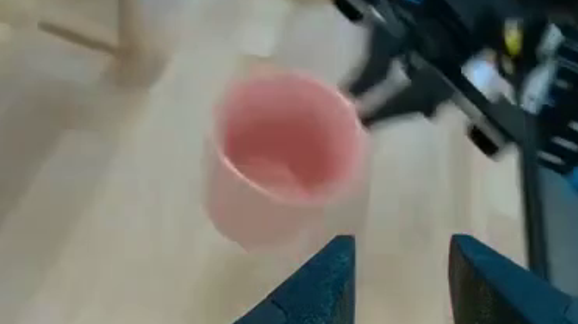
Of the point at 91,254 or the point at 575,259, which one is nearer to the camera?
the point at 91,254

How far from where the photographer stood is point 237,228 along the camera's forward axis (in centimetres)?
31.8

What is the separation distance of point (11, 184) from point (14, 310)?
0.347ft

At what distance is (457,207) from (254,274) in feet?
0.782

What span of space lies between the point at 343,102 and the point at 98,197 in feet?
0.782

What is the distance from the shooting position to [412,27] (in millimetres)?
355

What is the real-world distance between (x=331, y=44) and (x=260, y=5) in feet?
0.327

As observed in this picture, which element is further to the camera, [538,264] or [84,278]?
[538,264]

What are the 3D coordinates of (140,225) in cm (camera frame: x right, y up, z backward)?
(-12.1, -5.3, -43.9)

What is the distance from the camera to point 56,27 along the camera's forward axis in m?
0.532

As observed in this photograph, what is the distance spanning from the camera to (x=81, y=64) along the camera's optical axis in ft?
1.700

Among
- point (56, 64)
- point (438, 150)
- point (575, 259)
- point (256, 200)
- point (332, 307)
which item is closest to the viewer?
point (332, 307)

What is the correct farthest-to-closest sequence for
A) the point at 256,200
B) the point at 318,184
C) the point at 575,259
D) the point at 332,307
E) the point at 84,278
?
the point at 575,259
the point at 84,278
the point at 318,184
the point at 256,200
the point at 332,307

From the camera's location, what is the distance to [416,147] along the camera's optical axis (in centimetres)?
56.9

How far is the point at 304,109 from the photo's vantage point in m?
0.328

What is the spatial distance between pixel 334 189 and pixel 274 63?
318 mm

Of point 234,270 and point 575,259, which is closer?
point 234,270

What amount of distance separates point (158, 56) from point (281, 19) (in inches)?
6.58

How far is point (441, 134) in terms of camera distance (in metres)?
0.592

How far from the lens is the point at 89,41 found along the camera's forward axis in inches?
21.02

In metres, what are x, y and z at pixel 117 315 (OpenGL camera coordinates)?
(-0.126, -0.115, -0.394)

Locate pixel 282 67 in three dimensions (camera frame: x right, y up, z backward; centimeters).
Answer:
(-0.5, 10.8, -58.6)

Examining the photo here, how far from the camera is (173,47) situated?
0.562 meters
